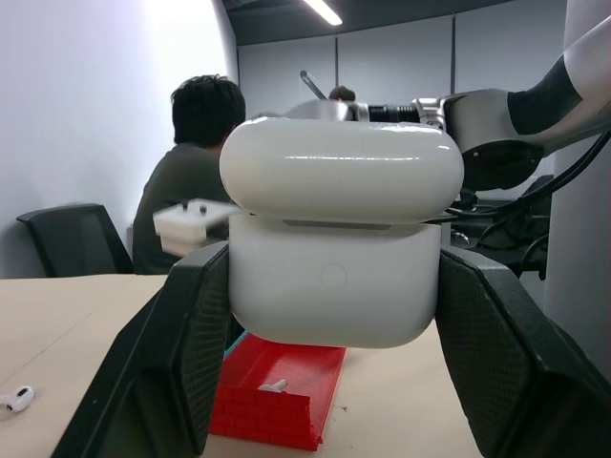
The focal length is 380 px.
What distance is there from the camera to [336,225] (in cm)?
8.4

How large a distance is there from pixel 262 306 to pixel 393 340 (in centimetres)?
3.1

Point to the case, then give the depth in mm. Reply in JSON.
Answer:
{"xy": [339, 249], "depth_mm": 84}

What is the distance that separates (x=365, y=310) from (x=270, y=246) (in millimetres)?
25

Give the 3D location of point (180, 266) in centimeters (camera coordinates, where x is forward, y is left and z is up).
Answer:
(7.9, 2.6, -0.7)

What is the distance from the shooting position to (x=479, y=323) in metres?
0.070

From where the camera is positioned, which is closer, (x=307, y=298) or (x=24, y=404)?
(x=307, y=298)

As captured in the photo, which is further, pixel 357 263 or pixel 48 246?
pixel 48 246

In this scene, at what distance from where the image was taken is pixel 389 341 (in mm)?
85

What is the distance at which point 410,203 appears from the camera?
0.076 metres

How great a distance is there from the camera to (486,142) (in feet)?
0.932

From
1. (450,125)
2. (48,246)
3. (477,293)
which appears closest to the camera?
(477,293)

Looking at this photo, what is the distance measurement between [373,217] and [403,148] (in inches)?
0.60

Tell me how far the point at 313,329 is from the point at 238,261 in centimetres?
2.3

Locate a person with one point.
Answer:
(190, 182)

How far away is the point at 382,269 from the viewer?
0.271 ft

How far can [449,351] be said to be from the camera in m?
0.085

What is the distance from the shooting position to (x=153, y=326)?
6.4 centimetres

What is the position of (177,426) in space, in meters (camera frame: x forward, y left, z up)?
(0.063, 0.021, -0.033)
